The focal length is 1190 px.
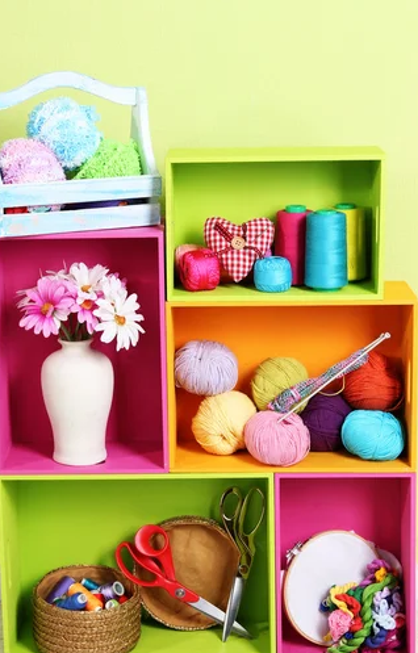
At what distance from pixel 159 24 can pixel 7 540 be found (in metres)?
1.22

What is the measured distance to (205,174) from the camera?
8.82 feet

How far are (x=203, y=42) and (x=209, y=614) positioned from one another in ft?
4.27

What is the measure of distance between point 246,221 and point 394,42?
52 centimetres

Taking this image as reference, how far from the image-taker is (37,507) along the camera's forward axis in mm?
2847

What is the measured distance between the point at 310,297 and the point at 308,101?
50 cm

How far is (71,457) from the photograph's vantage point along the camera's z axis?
2.61 meters

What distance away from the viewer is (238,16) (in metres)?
2.68

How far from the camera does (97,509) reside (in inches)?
113

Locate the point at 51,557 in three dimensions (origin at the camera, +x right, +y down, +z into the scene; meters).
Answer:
(-0.38, 0.56, 2.88)

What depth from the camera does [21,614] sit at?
2852 mm

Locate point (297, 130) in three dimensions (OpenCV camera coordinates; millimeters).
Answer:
(203, -449, 2725)

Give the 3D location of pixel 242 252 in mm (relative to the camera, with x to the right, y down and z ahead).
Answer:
(72, -159, 2567)

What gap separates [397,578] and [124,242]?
990 millimetres

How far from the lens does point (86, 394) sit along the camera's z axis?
2.56 m

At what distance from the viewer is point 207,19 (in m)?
2.68

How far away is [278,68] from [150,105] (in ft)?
0.99

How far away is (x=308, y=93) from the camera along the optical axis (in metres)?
2.71
